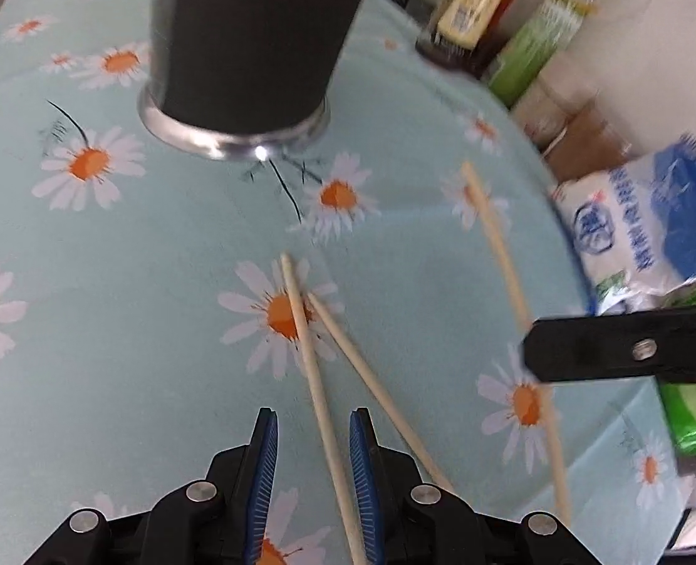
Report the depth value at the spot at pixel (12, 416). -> approx. 0.100 meters
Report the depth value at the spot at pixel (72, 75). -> approx. 0.189 meters
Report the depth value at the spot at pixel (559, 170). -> approx. 0.296 meters
